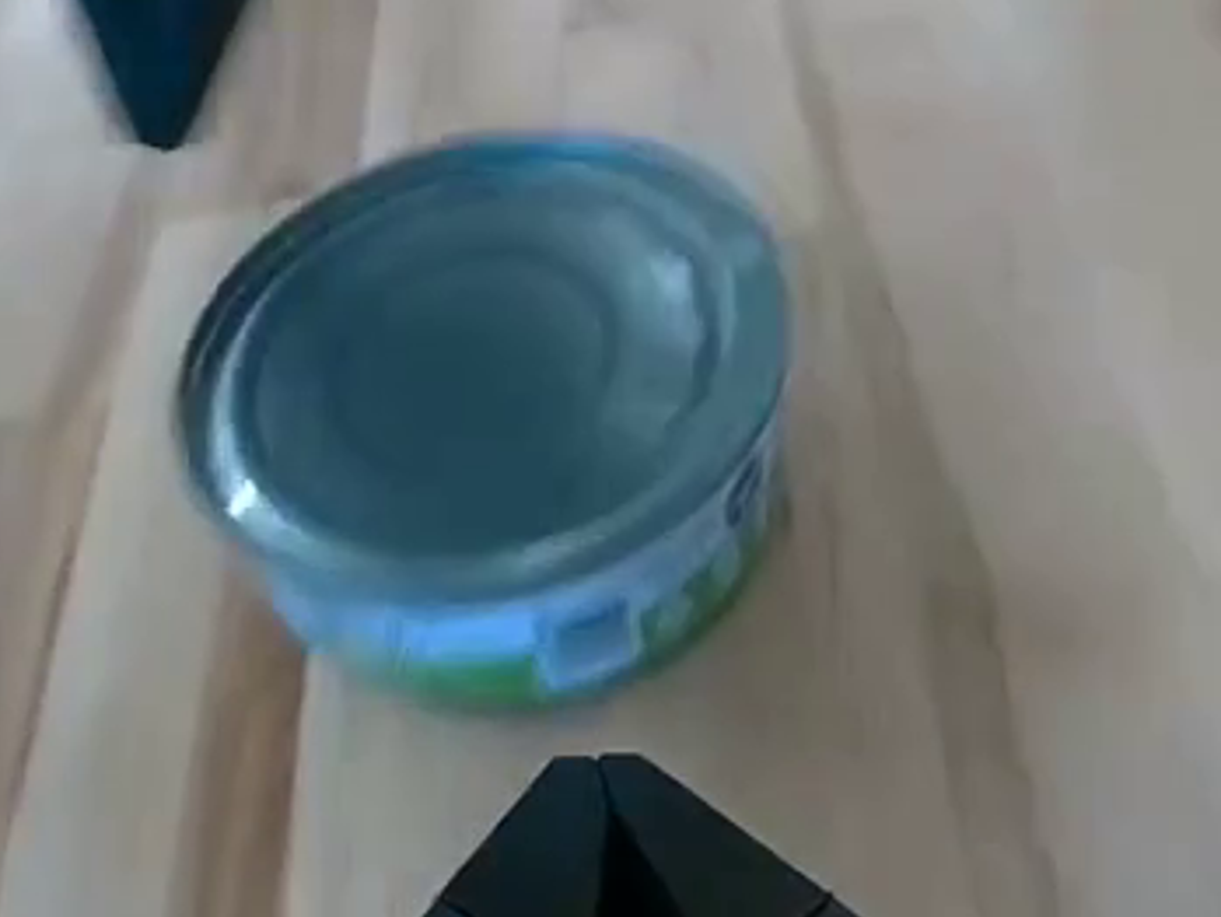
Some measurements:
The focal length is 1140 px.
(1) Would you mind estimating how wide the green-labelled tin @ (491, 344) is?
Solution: Approx. 8.0cm.
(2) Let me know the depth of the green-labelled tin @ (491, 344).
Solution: Approx. 15.5cm.
